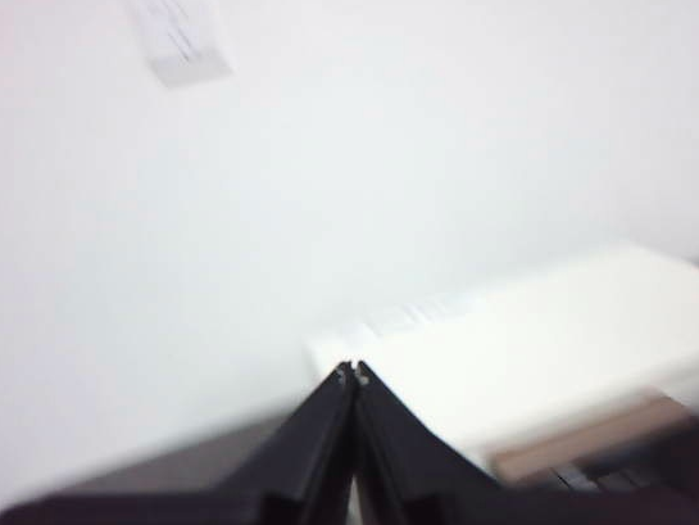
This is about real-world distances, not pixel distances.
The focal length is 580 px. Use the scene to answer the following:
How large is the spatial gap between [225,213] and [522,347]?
0.421 m

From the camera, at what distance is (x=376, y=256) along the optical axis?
0.799 m

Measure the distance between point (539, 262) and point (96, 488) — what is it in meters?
0.681

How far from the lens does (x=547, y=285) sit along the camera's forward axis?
1.769 feet

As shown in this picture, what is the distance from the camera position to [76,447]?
30.12 inches

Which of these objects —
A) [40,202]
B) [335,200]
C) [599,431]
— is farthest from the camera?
[335,200]

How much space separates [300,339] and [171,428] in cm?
21.0

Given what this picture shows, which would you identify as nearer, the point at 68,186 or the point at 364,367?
the point at 364,367

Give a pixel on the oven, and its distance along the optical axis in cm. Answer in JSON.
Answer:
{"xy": [548, 351], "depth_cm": 43.8}

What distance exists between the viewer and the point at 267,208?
740 millimetres

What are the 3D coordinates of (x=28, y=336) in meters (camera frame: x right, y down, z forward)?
(-0.388, 0.090, 0.710)

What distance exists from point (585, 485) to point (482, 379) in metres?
0.114

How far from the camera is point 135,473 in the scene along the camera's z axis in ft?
2.484

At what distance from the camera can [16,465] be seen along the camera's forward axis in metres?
0.750

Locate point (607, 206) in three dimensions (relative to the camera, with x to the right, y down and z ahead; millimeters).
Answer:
(387, -85, 877)

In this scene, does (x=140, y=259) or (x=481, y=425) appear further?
(x=140, y=259)

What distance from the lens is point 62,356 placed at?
2.384 ft

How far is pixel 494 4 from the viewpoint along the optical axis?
74.4 cm
